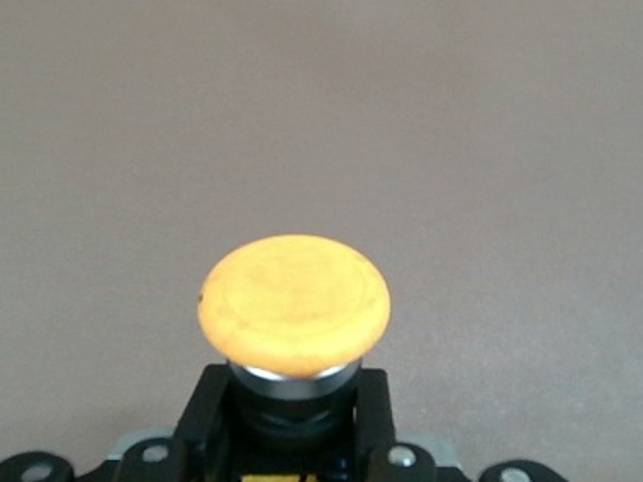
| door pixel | Not in frame |
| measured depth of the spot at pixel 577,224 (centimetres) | 33.6 |
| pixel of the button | 292,299 |
